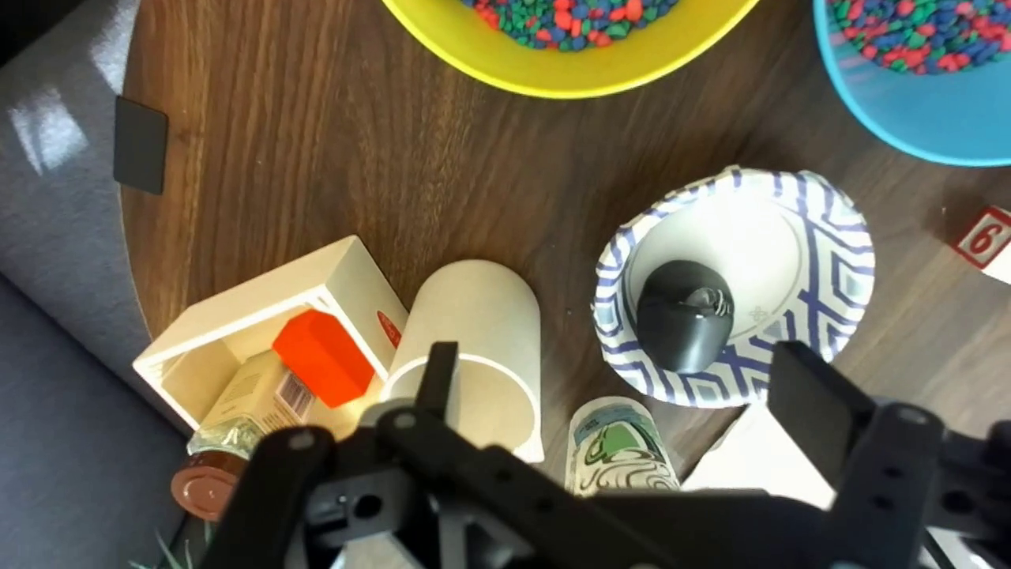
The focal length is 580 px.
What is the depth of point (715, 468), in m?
0.431
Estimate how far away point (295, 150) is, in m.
0.320
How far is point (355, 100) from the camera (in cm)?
30.5
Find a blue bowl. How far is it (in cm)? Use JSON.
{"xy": [938, 115], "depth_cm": 25.7}
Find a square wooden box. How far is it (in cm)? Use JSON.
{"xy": [332, 281], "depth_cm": 30.0}
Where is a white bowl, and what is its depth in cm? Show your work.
Pixel: (763, 224)
Endpoints: (608, 361), (857, 212)
Size in the image = √((857 − 608)² + (361 − 212)²) = 290 px
True size ≈ 14.6 cm
Distance = focal length × true size ÷ size in the image = 580 × 14.6 ÷ 290 = 29.2 cm
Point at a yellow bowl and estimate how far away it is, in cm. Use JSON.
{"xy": [553, 73], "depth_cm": 24.1}
